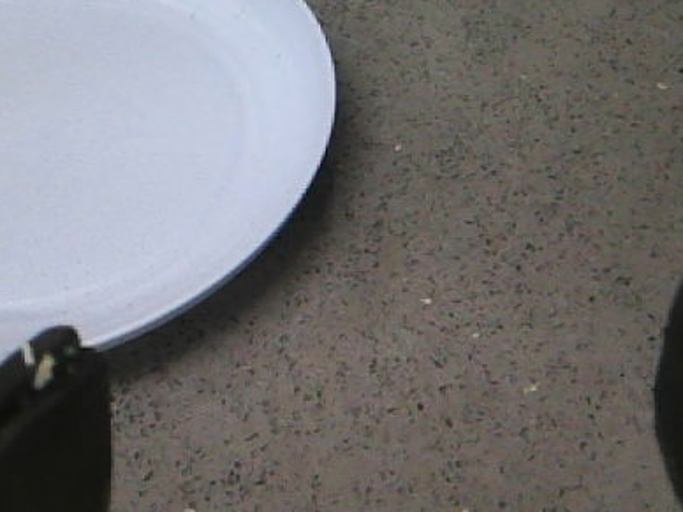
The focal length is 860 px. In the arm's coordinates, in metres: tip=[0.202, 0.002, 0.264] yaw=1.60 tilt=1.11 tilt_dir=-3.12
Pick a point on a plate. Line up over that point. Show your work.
Plate: at (69, 113)
Going straight down, the gripper lands: below the image
Gap right in the image ~ -0.122 m
Gap up in the image ~ 0.200 m
Image right, in the arm's axes = (cos(yaw), sin(yaw)) = (cos(1.60), sin(1.60)) = (-0.029, 1.000)
Image up, in the arm's axes = (-sin(yaw), cos(yaw)) = (-1.000, -0.029)
Move = gap right * image right + gap up * image up = -0.122 * (-0.029, 1.000) + 0.200 * (-1.000, -0.029) = (-0.196, -0.128) m
Goal = tip + move = (0.202, 0.002) + (-0.196, -0.128) = (0.006, -0.126) m
Distance to move = sqrt((-0.196)**2 + (-0.128)**2) = 0.234 m
Already lined up (within 0.02 m)? 0.234 >= 0.02, so no
